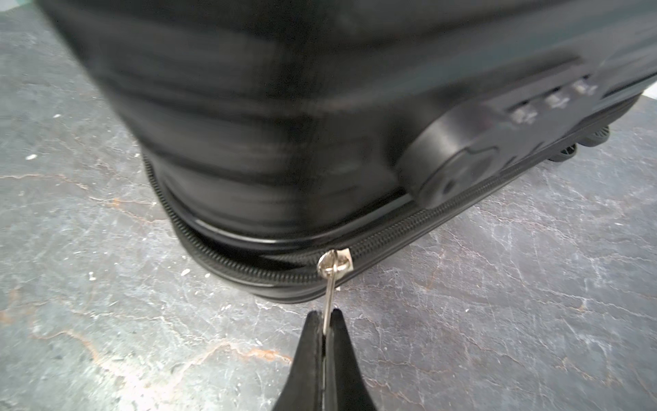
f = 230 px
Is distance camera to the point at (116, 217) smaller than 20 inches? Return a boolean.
True

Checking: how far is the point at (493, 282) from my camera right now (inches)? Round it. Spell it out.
Eight inches

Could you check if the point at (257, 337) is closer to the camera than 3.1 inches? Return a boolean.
False

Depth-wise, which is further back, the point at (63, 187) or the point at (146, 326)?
The point at (63, 187)

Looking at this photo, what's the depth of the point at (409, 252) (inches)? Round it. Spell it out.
Nine inches

